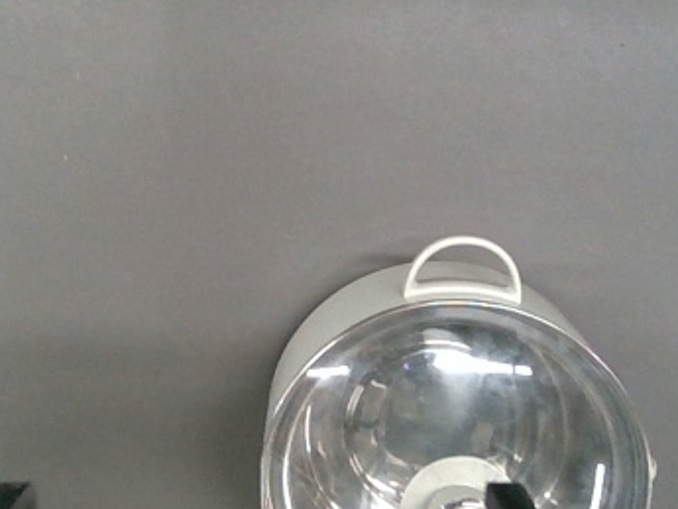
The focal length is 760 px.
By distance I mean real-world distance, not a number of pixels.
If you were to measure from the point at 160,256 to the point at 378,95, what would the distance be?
20.6 centimetres

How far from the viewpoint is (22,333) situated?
58.8 cm

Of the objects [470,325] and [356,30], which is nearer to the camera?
[470,325]

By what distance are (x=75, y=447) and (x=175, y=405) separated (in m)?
0.09

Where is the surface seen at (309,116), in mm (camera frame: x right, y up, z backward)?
(-23, 103, -567)

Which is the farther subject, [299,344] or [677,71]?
[677,71]

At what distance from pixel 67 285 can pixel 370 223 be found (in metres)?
0.24

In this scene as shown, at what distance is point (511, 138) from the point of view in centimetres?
57.2

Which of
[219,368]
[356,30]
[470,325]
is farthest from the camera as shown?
[219,368]

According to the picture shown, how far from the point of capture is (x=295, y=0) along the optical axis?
553 millimetres

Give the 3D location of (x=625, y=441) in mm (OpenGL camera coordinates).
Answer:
(179, -117, -487)

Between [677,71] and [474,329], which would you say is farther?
[677,71]

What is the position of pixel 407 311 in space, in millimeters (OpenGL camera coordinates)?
(41, -34, -466)

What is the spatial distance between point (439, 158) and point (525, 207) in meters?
0.07

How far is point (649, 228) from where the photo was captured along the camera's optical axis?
585 millimetres

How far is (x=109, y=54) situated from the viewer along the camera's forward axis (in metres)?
0.56

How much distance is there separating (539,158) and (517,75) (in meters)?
0.06

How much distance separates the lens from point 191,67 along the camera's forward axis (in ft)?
1.83

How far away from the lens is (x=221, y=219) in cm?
57.7

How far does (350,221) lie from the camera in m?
0.58

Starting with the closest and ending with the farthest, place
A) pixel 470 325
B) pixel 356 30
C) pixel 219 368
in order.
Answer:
1. pixel 470 325
2. pixel 356 30
3. pixel 219 368

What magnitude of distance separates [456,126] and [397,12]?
94 mm

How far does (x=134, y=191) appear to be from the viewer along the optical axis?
57.3 cm
